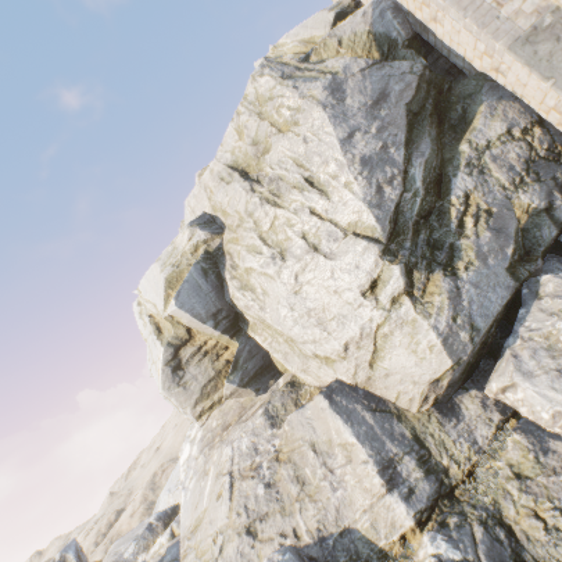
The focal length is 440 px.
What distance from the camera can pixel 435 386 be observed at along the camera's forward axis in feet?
45.0

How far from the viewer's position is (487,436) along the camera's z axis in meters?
12.7

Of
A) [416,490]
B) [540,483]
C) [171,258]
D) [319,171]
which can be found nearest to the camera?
[540,483]

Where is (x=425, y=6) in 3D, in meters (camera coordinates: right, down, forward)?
(5.23, -9.98, 15.89)

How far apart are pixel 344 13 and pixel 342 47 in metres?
2.81

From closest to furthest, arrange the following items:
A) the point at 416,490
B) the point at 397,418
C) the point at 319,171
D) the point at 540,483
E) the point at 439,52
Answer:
the point at 540,483 → the point at 416,490 → the point at 397,418 → the point at 319,171 → the point at 439,52

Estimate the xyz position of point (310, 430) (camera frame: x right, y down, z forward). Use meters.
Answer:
(1.01, 5.17, 15.49)

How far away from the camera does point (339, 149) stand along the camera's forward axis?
15.0 meters

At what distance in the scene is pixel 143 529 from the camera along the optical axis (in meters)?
20.0

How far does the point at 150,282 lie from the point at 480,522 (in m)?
17.5

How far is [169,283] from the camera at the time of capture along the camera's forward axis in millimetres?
20811

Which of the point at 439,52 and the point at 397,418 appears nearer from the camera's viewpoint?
the point at 397,418

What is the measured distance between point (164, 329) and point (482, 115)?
1703 centimetres

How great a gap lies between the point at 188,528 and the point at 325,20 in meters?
22.3

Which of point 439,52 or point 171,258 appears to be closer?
point 439,52

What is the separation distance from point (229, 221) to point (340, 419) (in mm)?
9973

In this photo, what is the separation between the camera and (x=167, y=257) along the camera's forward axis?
69.9 feet

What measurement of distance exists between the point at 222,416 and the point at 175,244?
8337mm

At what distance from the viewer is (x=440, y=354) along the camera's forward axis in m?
13.0

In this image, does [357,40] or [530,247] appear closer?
[530,247]

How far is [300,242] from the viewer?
16113 millimetres

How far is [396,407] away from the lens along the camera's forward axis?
14.7 meters

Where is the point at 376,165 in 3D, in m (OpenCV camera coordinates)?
(3.20, -3.86, 14.75)
